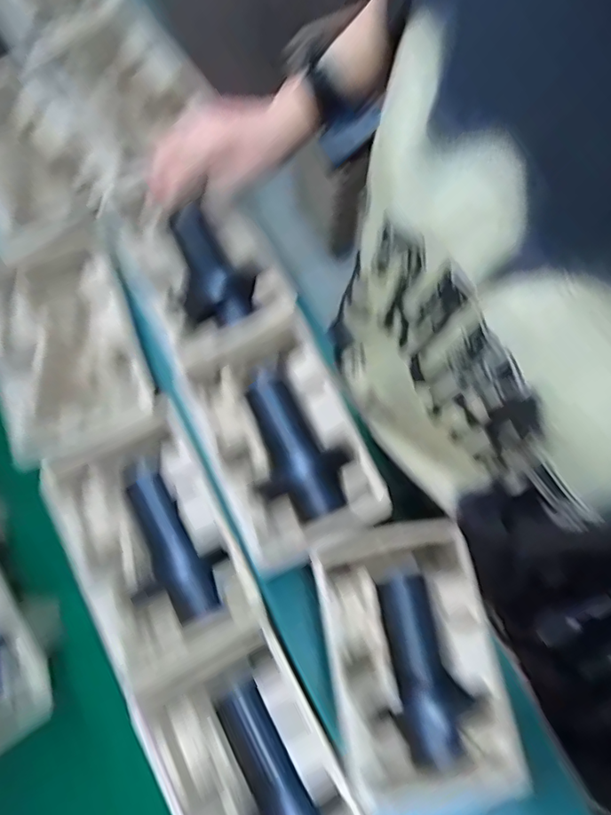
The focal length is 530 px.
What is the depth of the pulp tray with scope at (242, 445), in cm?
54.4
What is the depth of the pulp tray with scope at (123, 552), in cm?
51.5
